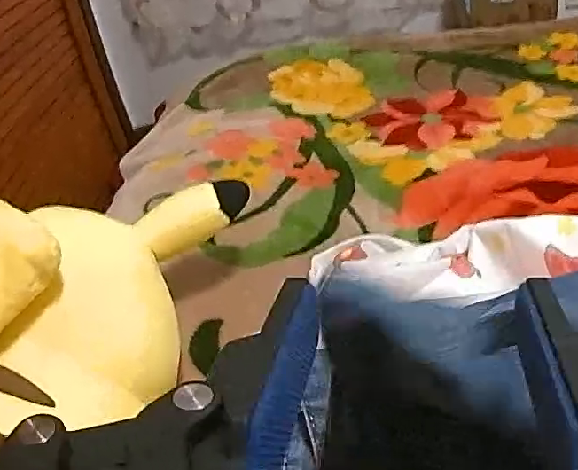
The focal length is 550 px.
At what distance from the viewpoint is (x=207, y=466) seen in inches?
2.91

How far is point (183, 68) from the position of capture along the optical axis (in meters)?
1.883

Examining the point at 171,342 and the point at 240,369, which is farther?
the point at 171,342

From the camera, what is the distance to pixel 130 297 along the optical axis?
0.455 metres

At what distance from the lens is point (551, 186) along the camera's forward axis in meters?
0.650

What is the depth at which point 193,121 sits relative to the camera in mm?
953

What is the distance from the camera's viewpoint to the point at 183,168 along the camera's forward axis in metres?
0.843

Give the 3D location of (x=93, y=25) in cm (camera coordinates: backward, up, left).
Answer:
(-88.6, 35.3, 36.5)

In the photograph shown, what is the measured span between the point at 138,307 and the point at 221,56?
1.537 meters

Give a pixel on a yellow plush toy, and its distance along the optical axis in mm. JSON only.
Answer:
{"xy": [50, 347], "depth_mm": 394}

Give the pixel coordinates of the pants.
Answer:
(422, 347)

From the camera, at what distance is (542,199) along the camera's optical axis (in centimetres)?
63.9

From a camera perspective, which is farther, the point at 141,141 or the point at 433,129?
the point at 141,141

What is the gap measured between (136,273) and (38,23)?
0.511 m

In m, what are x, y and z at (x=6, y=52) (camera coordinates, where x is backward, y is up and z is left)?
(-0.672, 0.233, 0.413)

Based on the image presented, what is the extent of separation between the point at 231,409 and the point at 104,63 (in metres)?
0.963

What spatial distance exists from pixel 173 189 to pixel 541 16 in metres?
1.197

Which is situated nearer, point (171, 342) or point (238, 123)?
point (171, 342)

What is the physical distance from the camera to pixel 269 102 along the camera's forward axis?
0.965 meters
